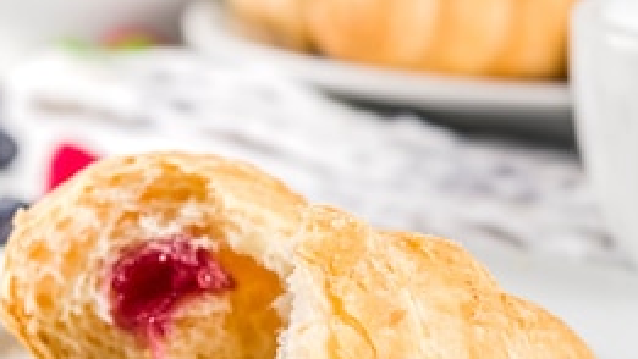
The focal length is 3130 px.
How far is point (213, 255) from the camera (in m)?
0.480
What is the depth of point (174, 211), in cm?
48.5
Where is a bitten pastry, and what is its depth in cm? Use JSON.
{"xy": [299, 335], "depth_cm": 46.1}
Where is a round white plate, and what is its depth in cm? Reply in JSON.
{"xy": [387, 81], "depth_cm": 67.0}
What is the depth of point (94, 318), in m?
0.483
